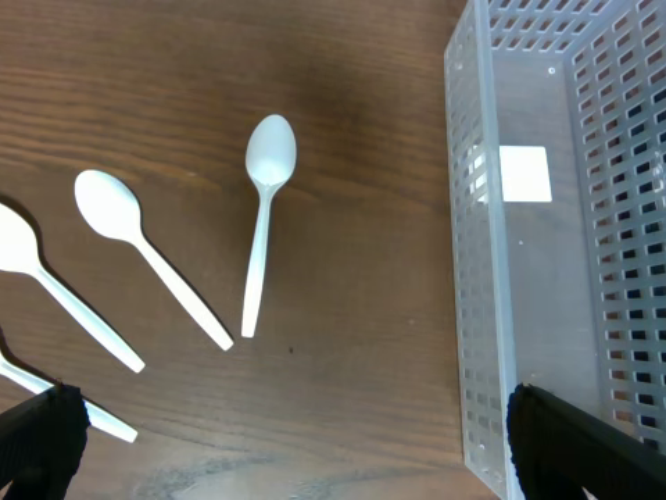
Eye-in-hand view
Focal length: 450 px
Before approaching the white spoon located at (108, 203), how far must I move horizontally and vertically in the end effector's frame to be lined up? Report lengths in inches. 5.2 in left, then 1.6 in down
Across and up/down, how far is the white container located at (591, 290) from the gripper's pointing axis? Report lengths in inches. 8.8 in right, then 4.0 in down
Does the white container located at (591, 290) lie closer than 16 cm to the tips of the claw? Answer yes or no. no
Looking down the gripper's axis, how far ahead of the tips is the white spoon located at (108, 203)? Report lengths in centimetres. 23.6 cm
